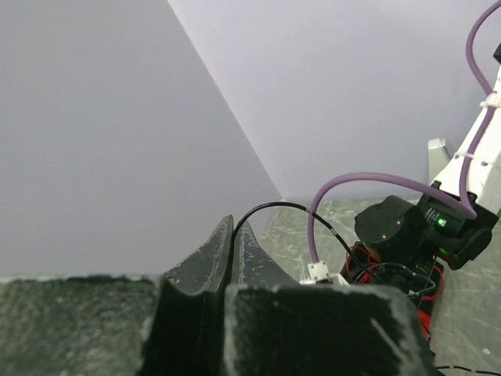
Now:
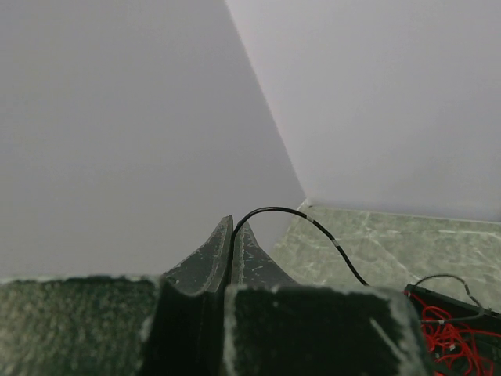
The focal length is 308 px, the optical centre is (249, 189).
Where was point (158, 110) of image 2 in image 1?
[157, 139]
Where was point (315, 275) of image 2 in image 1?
[294, 253]
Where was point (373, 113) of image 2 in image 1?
[319, 123]
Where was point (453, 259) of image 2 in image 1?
hidden
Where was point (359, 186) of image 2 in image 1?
[321, 180]
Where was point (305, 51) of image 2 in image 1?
[262, 83]
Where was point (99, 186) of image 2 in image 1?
[122, 199]
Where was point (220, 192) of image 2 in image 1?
[211, 197]
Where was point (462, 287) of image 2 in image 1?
hidden
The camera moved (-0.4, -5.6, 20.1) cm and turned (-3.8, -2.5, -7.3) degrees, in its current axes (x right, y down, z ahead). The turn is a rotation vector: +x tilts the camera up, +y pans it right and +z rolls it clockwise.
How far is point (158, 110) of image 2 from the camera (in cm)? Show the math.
Match in image 1: (157, 139)
Lens distortion: small
With the camera's turn undone = (157, 139) rotated by (3.8, 2.5, 7.3) degrees = (179, 108)
Shift in x = 179 − 158 = 21 px
Pixels from centre = 179 − 249 = -70 px
Depth = (focal length × move right − pixels from centre × move ahead) / shift = (308 × (-0.4) − (-70) × 20.1) / 21 = (-123.2 − (-1407)) / 21 = 1283.8 / 21 = 61.1 cm
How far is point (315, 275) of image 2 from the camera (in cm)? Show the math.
Match in image 1: (294, 253)
Lens distortion: small
With the camera's turn undone = (294, 253) rotated by (3.8, 2.5, 7.3) degrees = (300, 238)
Shift in y = 238 − 275 = -37 px
Pixels from centre = 238 − 189 = 49 px
Depth = (focal length × move down − pixels from centre × move ahead) / shift = (308 × (-5.6) − 49 × 20.1) / (-37) = (-1724.8 − 984.9) / (-37) = -2709.7 / (-37) = 73.2 cm
